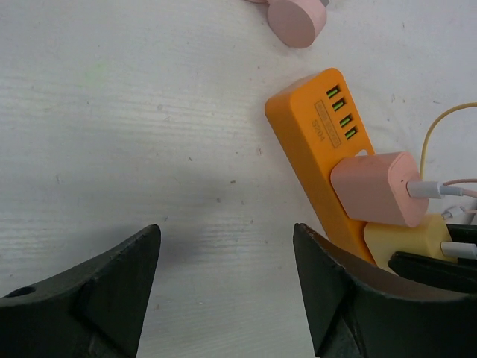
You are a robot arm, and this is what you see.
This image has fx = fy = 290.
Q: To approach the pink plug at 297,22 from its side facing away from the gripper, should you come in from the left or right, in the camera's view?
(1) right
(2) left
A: (1)
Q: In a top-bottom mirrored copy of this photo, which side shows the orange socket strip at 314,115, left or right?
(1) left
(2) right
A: (2)
